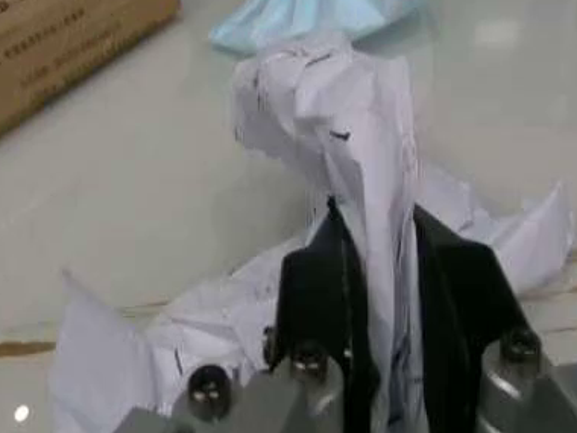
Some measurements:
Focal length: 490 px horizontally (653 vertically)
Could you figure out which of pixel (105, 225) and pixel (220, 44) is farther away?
My answer is pixel (220, 44).
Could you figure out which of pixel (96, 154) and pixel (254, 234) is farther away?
My answer is pixel (96, 154).
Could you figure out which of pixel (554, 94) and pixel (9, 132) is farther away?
My answer is pixel (9, 132).
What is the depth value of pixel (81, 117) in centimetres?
Approximately 27.8 cm.
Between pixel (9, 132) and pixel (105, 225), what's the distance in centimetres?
~12.7 cm
